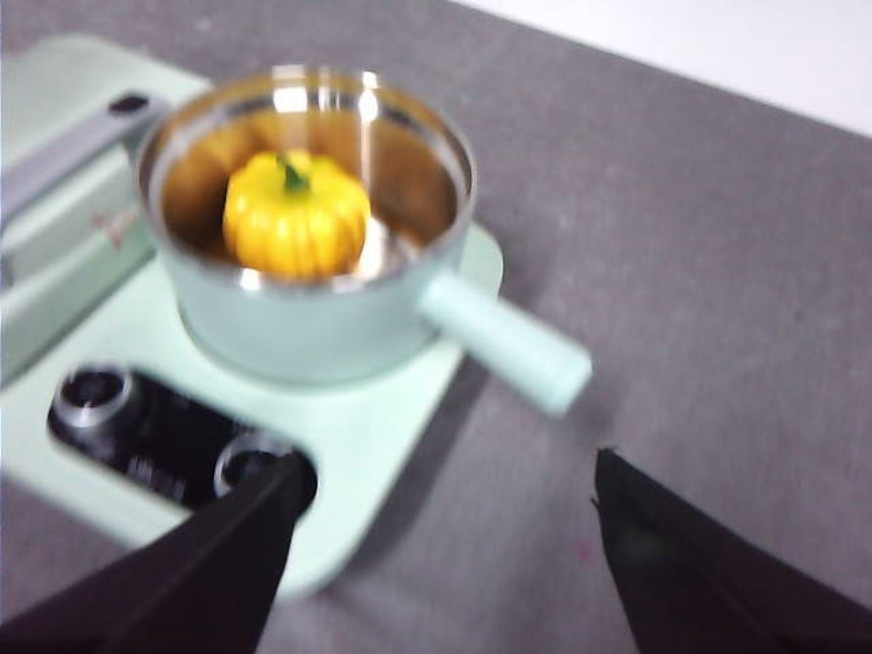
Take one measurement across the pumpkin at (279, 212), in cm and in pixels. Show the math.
Real span ≈ 7.7 cm
Edges: (224, 201), (367, 230)
Span in the image = √((367 − 224)² + (230 − 201)²) = 146 px
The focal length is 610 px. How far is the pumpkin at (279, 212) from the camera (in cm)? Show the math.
Distance = focal length × real span ÷ span in the image = 610 × 7.7 ÷ 146 = 32.2 cm
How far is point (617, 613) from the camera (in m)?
0.32
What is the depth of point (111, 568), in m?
0.08
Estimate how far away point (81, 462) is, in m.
0.28
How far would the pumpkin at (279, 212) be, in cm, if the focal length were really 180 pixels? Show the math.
Distance = focal length × real span ÷ span in the image = 180 × 7.7 ÷ 146 = 9.5 cm
